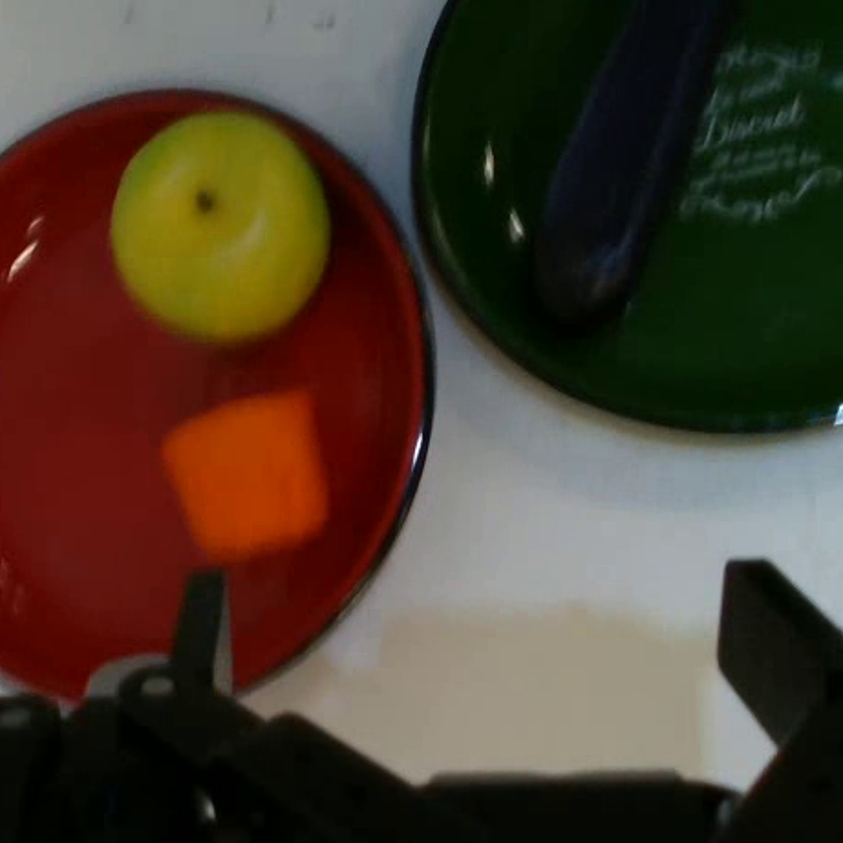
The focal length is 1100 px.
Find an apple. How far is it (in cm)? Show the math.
Position in the image: (218, 225)
Edges: (140, 148), (301, 308)
Size in the image = √((301 - 140)² + (308 - 148)²) = 227 px
Actual size ≈ 8.5 cm
Depth = focal length · actual size / size in the image = 1100 · 8.5 / 227 = 41.2 cm
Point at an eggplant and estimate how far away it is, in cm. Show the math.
Position in the image: (631, 147)
Edges: (580, 115), (683, 158)
Size in the image = √((683 - 580)² + (158 - 115)²) = 112 px
Actual size ≈ 3.8 cm
Depth = focal length · actual size / size in the image = 1100 · 3.8 / 112 = 37.3 cm
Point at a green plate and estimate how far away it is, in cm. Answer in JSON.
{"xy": [778, 339], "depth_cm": 39.0}
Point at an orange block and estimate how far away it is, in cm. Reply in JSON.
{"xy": [247, 476], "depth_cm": 39.5}
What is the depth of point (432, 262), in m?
0.42
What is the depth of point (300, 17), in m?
0.48
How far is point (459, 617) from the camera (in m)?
0.42
